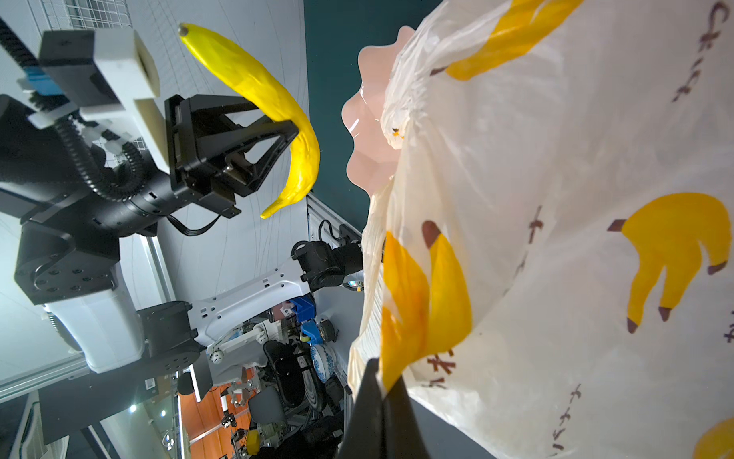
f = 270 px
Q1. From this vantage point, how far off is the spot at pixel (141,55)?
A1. 17.8 cm

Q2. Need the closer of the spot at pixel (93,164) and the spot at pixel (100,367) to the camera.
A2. the spot at pixel (93,164)

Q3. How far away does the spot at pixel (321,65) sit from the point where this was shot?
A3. 62.8 cm

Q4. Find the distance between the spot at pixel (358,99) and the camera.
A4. 43.4 cm

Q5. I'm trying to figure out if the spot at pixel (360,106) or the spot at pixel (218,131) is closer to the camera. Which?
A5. the spot at pixel (218,131)

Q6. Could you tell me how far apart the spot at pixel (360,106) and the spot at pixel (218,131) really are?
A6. 24.6 cm

